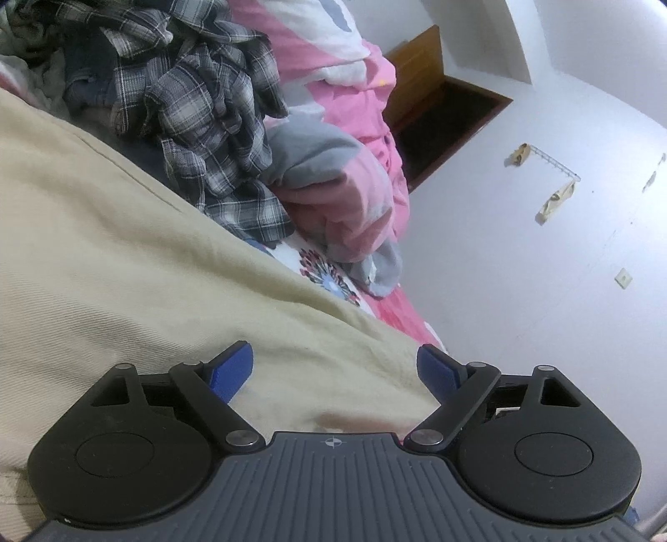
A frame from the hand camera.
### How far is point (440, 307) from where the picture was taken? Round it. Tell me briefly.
From the viewpoint of this photo, point (440, 307) is 162 centimetres away.

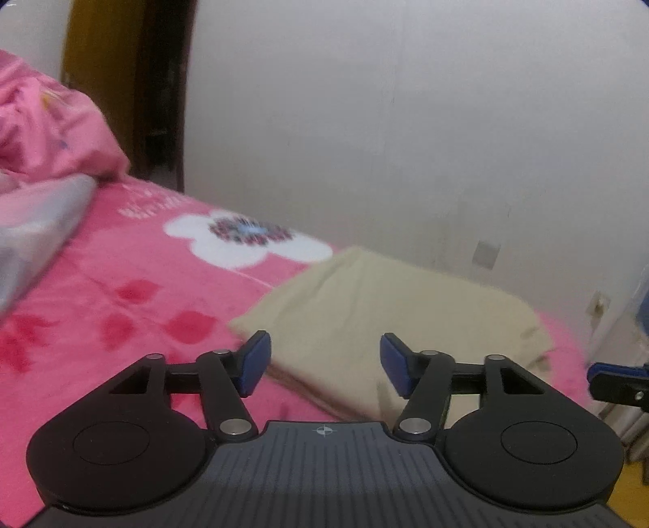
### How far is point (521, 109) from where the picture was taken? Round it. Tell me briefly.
From the viewpoint of this photo, point (521, 109) is 71 centimetres away.

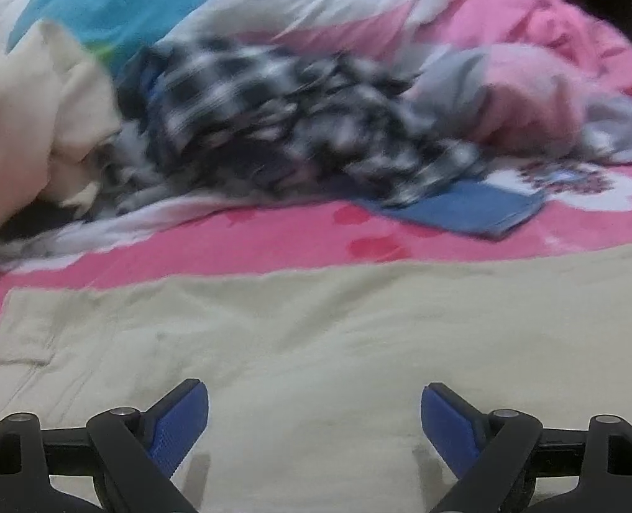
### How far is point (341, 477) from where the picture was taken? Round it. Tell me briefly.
From the viewpoint of this photo, point (341, 477) is 15 centimetres away.

